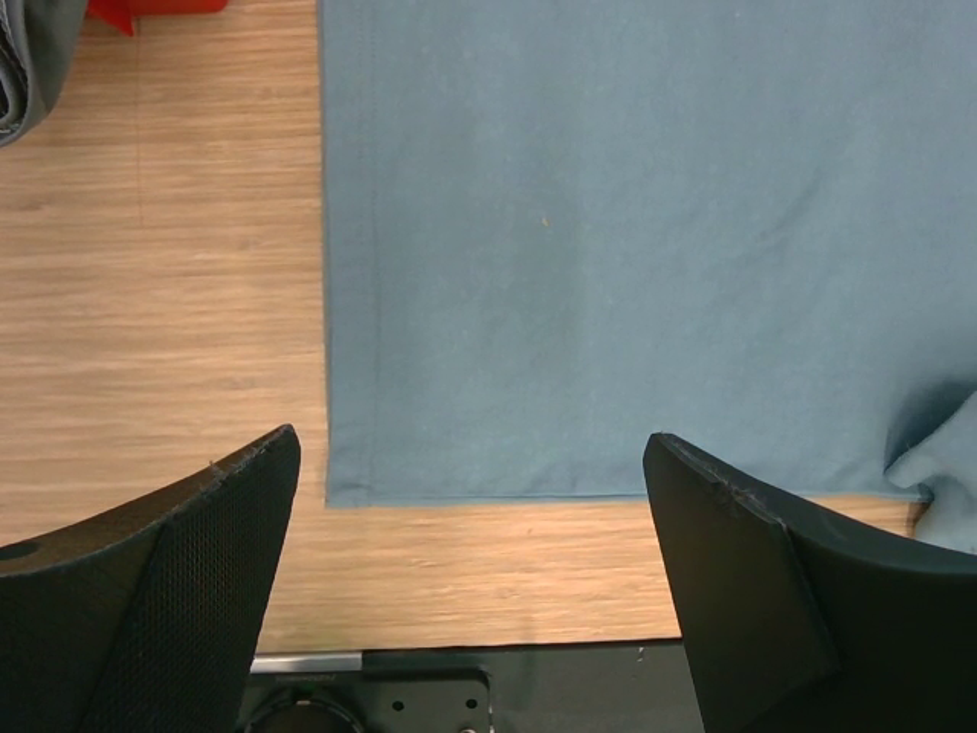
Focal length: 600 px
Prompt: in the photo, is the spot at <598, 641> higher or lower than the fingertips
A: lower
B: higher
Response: A

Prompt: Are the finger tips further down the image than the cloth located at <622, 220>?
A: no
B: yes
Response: B

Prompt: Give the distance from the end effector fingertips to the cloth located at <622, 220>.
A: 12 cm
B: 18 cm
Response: B

